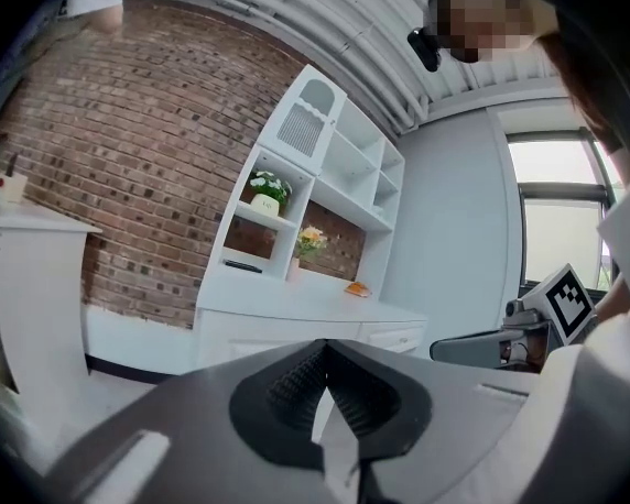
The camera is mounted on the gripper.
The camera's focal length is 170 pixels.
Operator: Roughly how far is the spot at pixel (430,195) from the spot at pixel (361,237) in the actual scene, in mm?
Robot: approx 721 mm
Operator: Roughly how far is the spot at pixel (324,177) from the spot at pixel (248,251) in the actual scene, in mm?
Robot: approx 672 mm
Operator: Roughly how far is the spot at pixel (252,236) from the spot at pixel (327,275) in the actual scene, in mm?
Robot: approx 533 mm
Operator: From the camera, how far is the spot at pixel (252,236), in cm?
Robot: The camera is 89.1 cm from the spot at pixel (252,236).
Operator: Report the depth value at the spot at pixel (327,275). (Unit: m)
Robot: About 1.096 m from the camera.
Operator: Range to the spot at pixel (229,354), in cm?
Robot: It's roughly 24.9 cm from the lens.
